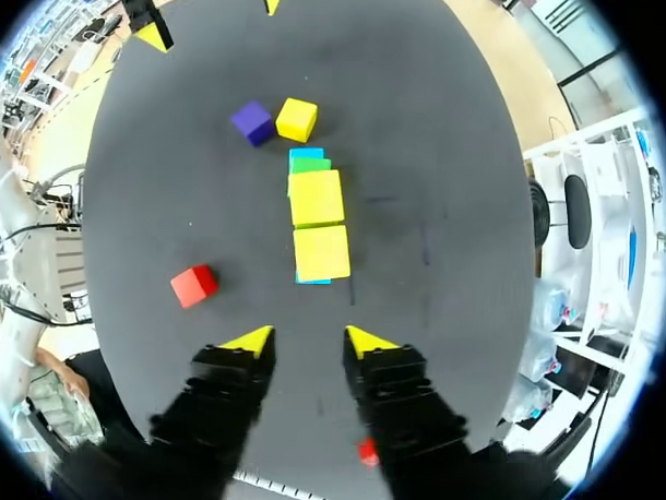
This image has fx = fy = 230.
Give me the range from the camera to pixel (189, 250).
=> 20.6 centimeters
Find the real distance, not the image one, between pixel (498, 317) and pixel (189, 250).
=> 38.7 centimeters
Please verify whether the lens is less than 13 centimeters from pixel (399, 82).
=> No
